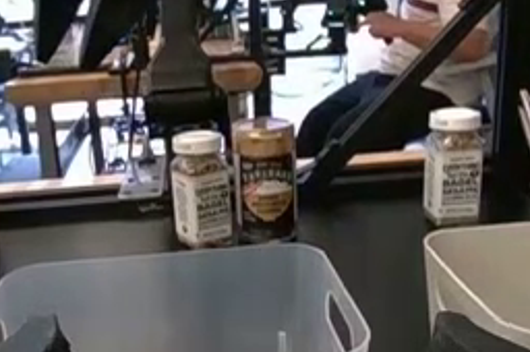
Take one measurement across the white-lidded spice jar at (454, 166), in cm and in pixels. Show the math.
True size ~ 5.2 cm
Endpoints: (425, 166), (481, 166)
Apparent size = 481 - 425 = 56 px
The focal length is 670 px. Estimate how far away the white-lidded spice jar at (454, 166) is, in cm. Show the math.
Depth = focal length * true size / apparent size = 670 * 5.2 / 56 = 62.2 cm
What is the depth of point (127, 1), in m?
0.478
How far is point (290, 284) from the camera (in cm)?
43.4
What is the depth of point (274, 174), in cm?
65.3
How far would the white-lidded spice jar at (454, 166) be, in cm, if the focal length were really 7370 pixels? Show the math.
Depth = focal length * true size / apparent size = 7370 * 5.2 / 56 = 684.4 cm
